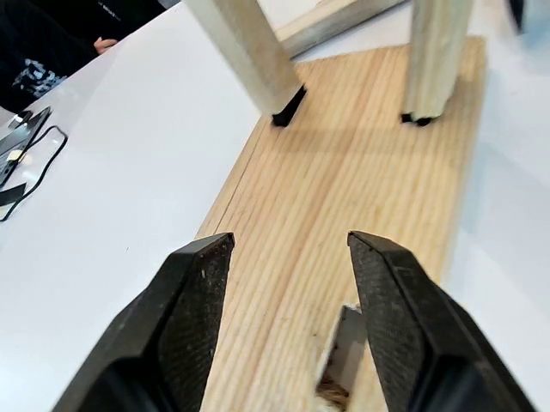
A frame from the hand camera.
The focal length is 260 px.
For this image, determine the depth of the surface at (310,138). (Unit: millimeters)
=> 192 mm.
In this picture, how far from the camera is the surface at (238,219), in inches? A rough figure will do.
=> 7 in.
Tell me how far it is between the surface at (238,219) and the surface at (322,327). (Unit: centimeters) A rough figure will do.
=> 9 cm.
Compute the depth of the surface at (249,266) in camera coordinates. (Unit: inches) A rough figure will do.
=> 6 in.
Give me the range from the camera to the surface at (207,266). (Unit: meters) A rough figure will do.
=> 0.08 m.
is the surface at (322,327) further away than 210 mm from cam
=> No.
